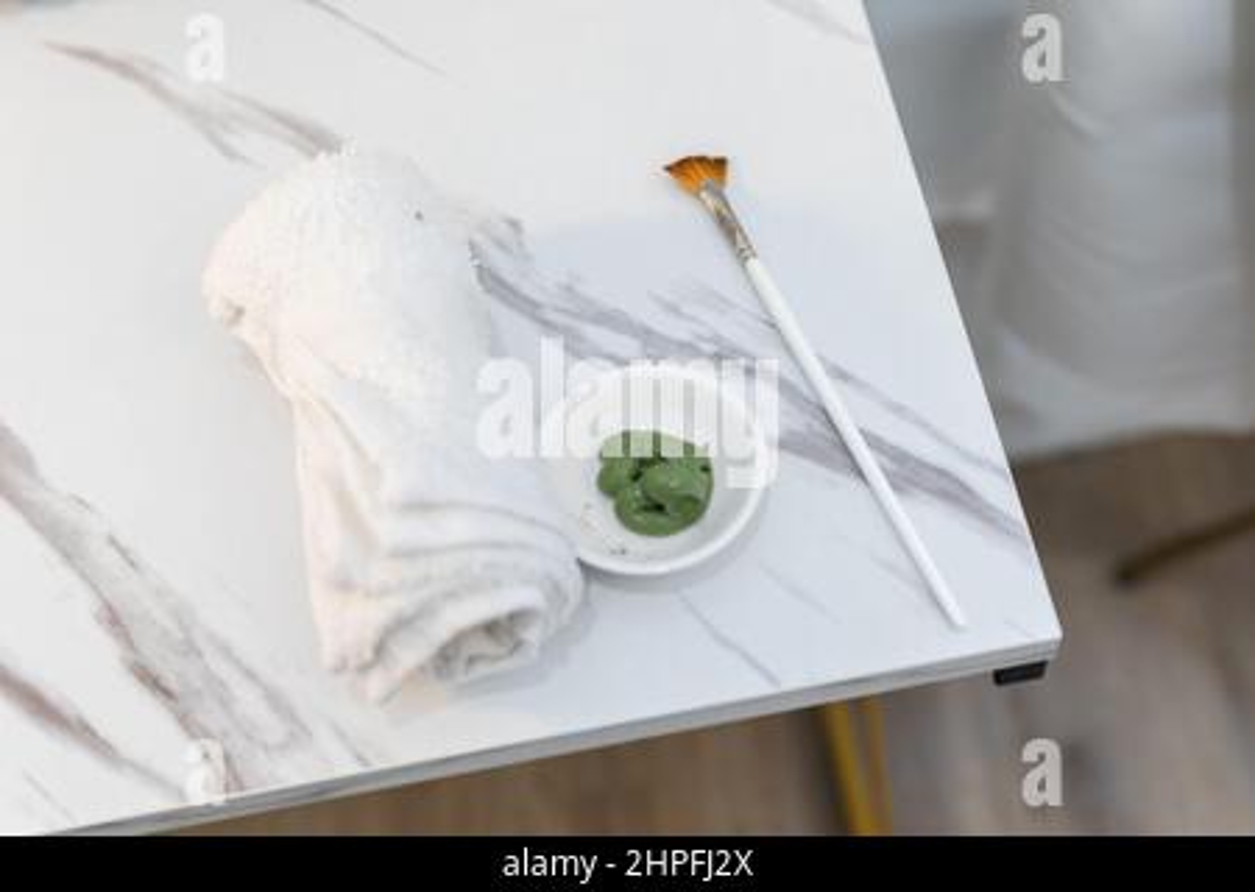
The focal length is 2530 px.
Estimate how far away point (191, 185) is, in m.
0.915
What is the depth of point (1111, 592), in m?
1.321
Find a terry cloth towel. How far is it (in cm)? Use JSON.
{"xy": [394, 425], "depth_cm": 79.9}
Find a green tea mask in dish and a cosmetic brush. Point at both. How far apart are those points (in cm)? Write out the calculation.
Green tea mask in dish: at (653, 480), depth ≈ 83.2 cm
Cosmetic brush: at (829, 397), depth ≈ 85.9 cm
Difference across the image ≈ 6.6 cm
Depth difference = 85.9 - 83.2 = 2.7 cm
Distance = sqrt(difference across the image^2 + depth difference^2) = sqrt(6.6^2 + 2.7^2) = 7.1 cm
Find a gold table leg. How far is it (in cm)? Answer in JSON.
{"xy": [860, 765], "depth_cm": 124.9}
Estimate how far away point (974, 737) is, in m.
1.293
